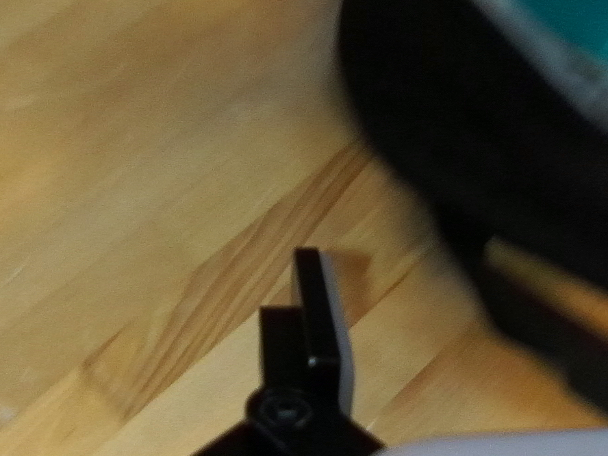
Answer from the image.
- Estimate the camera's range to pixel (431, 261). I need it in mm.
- 282 mm.
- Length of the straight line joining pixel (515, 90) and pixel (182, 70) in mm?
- 153 mm.
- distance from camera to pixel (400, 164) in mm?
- 283 mm.
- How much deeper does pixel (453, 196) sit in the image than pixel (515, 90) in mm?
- 56 mm.
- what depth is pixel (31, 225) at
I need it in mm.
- 276 mm.
